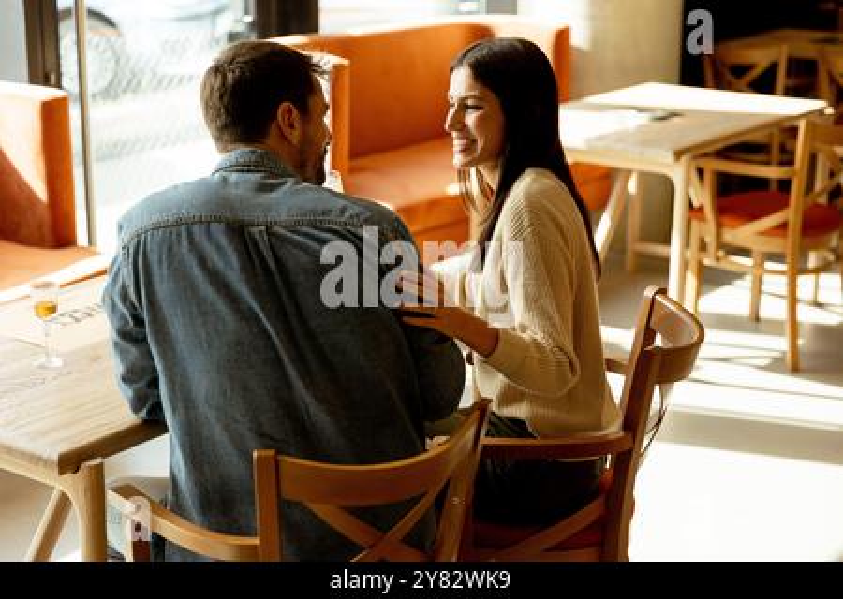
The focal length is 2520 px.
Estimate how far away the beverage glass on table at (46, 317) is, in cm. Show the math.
Edges: (43, 280), (48, 368)
True span ≈ 15.1 cm
Span in pixels = √((48 - 43)² + (368 - 280)²) = 88 px
Depth = focal length · true span / span in pixels = 2520 · 15.1 / 88 = 432.4 cm
